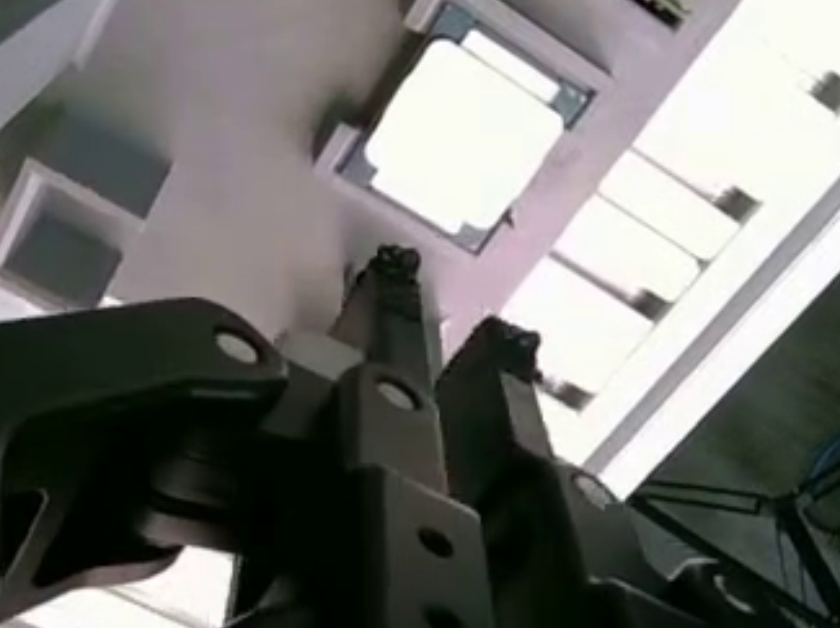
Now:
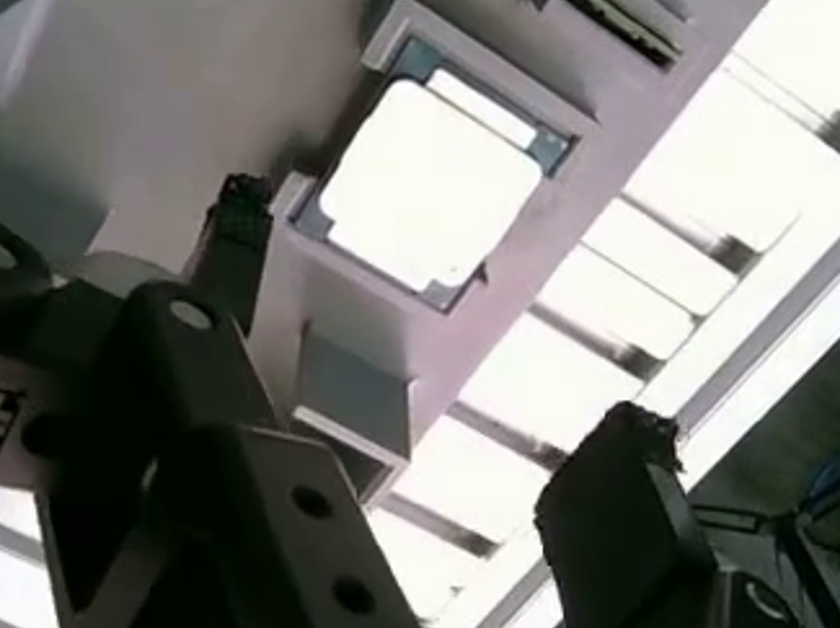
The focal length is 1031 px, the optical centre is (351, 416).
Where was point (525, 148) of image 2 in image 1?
[549, 102]
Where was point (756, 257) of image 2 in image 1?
[756, 205]
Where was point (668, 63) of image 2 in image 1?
[677, 23]
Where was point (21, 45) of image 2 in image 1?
[99, 12]
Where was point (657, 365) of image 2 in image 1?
[666, 307]
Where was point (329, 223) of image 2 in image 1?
[373, 171]
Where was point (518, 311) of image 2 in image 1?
[539, 255]
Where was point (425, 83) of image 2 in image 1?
[460, 43]
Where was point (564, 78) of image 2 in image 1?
[584, 39]
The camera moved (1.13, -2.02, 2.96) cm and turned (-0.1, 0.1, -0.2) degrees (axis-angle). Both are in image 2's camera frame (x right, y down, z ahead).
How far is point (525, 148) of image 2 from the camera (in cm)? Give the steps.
Match in image 1: (549, 102)
Lens distortion: small
With the camera's turn undone = (549, 102) rotated by (0.1, -0.1, 0.2) degrees = (548, 101)
Disparity in y = 101 - 148 = -47 px
Pixels from centre = 101 - 416 = -315 px
Depth = (focal length × move down - pixels from centre × move ahead) / disparity = (1031 × (-2.02) - (-315) × 2.96) / (-47) = (-2082.62 - (-932.4)) / (-47) = -1150.22 / (-47) = 24.5 cm
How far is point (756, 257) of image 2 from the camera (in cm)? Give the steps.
Match in image 1: (756, 205)
Lens distortion: small
With the camera's turn undone = (756, 205) rotated by (0.1, -0.1, 0.2) degrees = (755, 205)
Disparity in y = 205 - 257 = -52 px
Pixels from centre = 205 - 416 = -211 px
Depth = (focal length × move down - pixels from centre × move ahead) / disparity = (1031 × (-2.02) - (-211) × 2.96) / (-52) = (-2082.62 - (-624.56)) / (-52) = -1458.06 / (-52) = 28.0 cm
